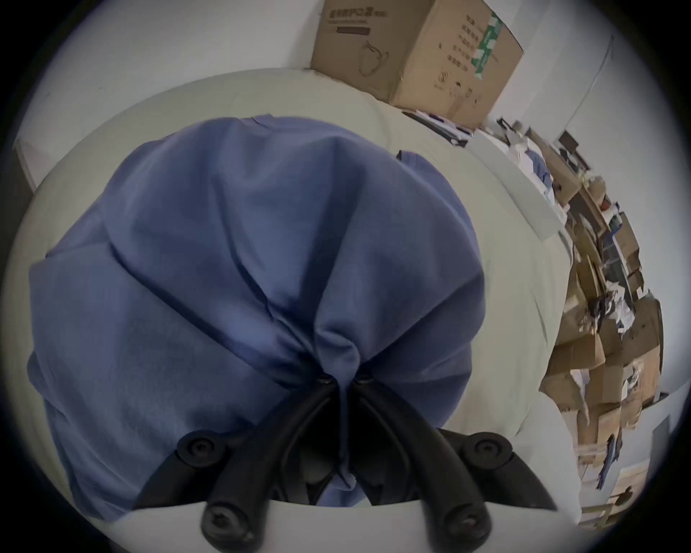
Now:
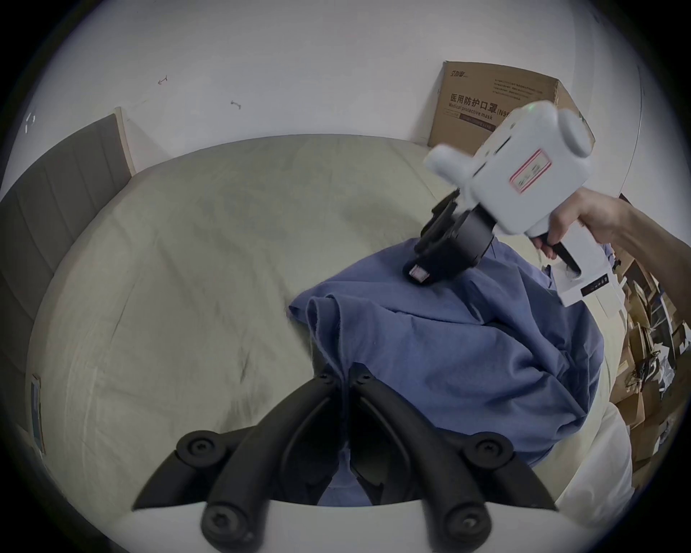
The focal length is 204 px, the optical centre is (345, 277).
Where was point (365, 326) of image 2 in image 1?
moved
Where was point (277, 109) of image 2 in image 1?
[141, 75]
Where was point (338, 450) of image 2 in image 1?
on the gripper
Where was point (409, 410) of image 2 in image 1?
on the gripper
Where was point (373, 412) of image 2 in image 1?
on the gripper
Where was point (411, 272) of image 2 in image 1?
moved
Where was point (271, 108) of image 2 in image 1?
out of view
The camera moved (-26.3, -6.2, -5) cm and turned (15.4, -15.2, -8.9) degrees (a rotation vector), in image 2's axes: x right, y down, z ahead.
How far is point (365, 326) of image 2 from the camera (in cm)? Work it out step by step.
In image 1: it moved, so can't triangulate
Depth ≈ 14.3 cm
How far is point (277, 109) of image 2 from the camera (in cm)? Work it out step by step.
In image 1: (141, 75)
Lens distortion: too large to triangulate
Depth ≈ 62.4 cm
